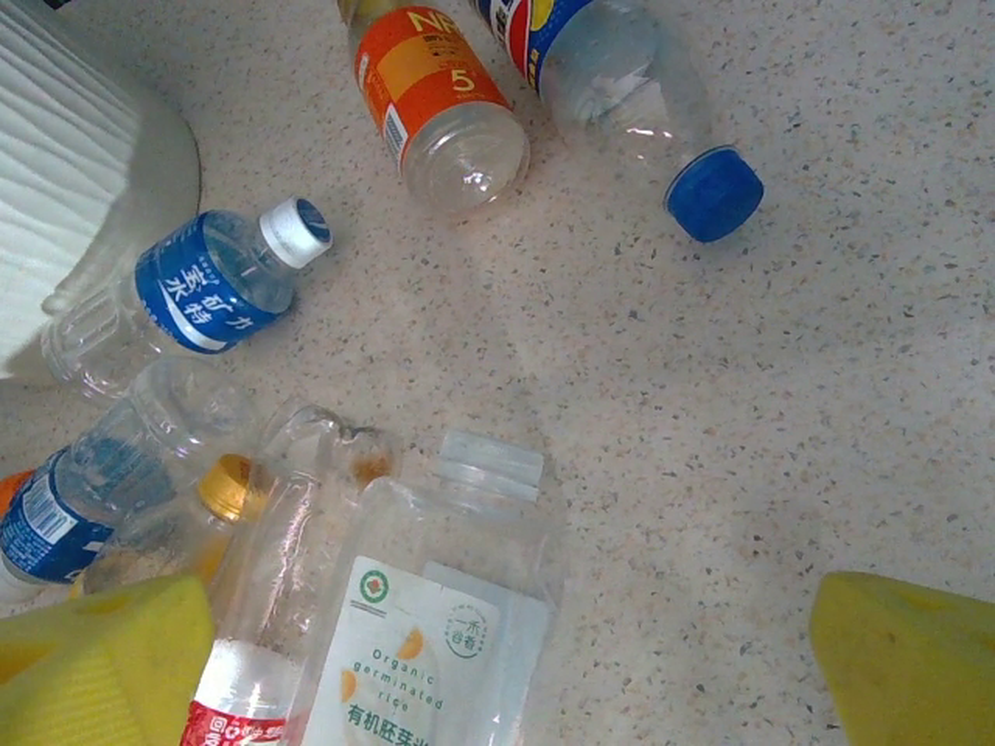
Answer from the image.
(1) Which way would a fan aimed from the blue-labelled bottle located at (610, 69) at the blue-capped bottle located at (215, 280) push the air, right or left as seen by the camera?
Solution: Left
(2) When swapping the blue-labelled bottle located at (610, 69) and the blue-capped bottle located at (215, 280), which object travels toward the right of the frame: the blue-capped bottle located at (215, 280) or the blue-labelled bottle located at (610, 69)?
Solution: The blue-capped bottle
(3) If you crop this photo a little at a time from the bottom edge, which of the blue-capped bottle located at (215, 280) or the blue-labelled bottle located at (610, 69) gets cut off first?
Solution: The blue-capped bottle
